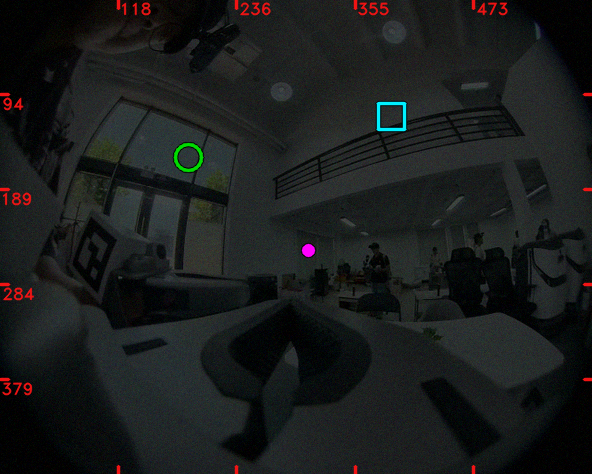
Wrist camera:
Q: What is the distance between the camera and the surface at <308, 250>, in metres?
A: 5.5 m
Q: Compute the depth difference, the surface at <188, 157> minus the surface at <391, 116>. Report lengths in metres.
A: 0.4 m
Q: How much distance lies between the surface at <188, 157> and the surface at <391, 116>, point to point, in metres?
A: 4.8 m
